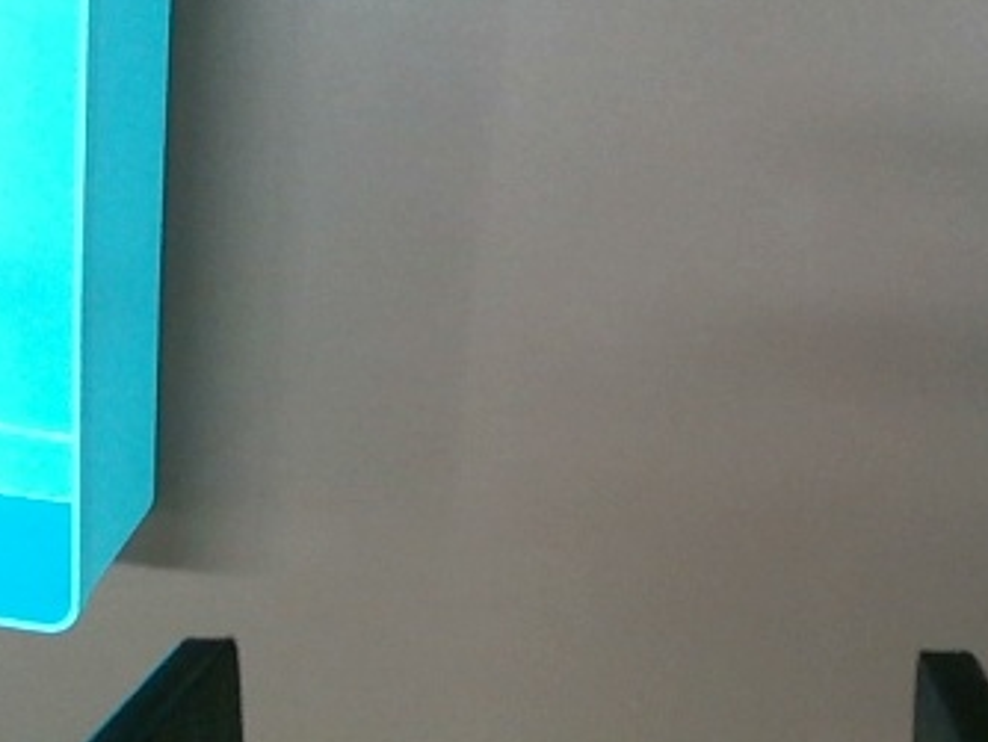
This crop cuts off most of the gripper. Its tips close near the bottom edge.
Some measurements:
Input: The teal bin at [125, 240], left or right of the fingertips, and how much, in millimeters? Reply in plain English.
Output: The lateral move that lines the hand up with the teal bin at [125, 240] is 229mm left.
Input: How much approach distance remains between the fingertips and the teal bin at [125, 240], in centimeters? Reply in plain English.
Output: The remaining forward travel before the fingers are even with the teal bin at [125, 240] is 35.9cm.
